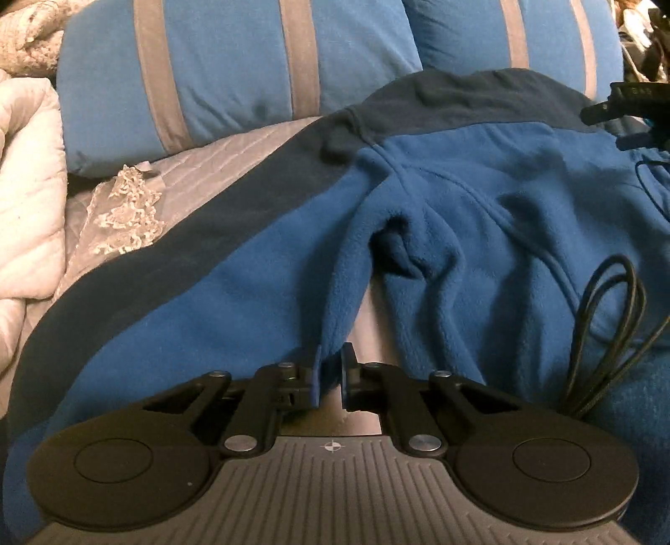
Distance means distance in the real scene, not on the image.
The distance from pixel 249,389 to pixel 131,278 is 16.8 cm.
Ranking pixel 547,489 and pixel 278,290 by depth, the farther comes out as pixel 278,290.
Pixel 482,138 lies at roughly 26.4 cm from the camera.
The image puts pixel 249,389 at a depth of 8.5 cm.
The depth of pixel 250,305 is 17.7 cm.
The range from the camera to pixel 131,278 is 19.6 cm.
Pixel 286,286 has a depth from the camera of 18.4 cm.
